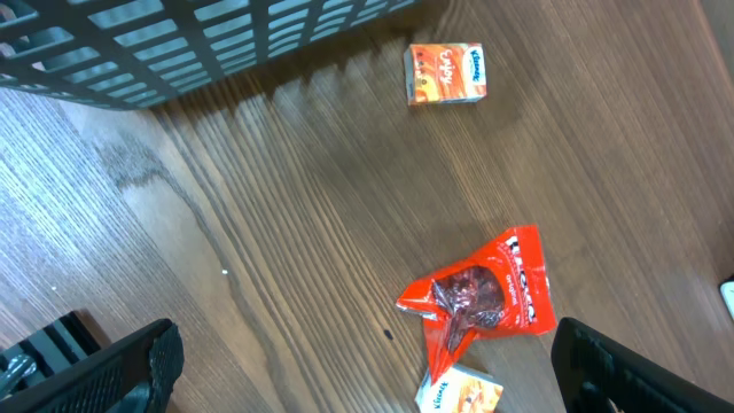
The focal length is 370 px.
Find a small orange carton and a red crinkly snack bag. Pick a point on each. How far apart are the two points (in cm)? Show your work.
Small orange carton: at (444, 67), depth ≈ 34.7 cm
Red crinkly snack bag: at (483, 298), depth ≈ 34.2 cm
Difference in the image plane ≈ 21.8 cm
Depth difference = 34.7 − 34.2 = 0.5 cm
Total distance = √(difference in the image plane² + depth difference²) = √(21.8² + 0.5²) = 21.8 cm
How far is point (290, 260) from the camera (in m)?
0.348
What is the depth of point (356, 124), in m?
0.359
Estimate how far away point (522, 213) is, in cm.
39.7
